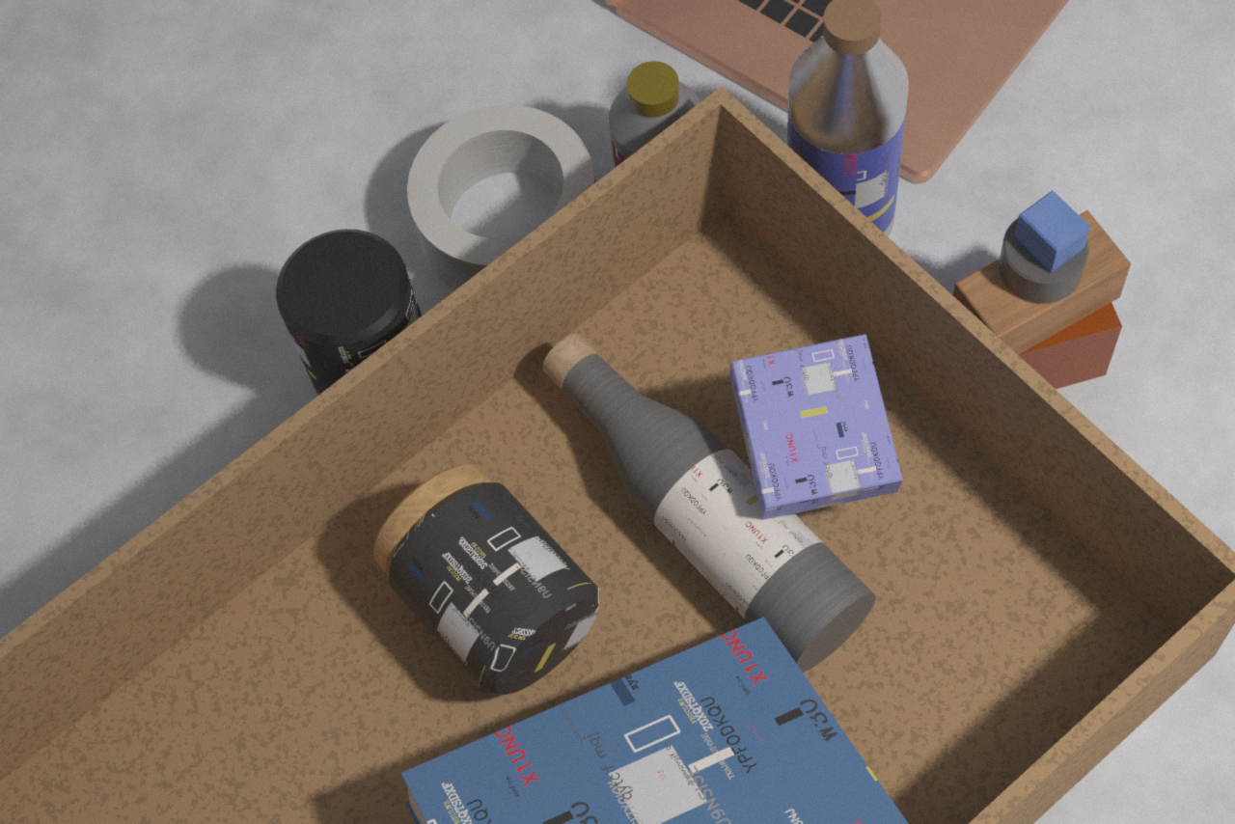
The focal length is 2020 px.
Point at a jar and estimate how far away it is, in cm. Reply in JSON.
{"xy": [485, 579], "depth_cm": 106.4}
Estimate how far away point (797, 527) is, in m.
1.098
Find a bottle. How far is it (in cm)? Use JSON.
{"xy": [851, 109], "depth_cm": 109.4}
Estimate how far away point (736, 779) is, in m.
1.017
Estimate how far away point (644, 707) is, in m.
1.045
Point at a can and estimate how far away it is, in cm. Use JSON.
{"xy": [343, 301], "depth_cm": 111.5}
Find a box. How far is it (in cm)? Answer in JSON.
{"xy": [814, 426], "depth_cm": 107.9}
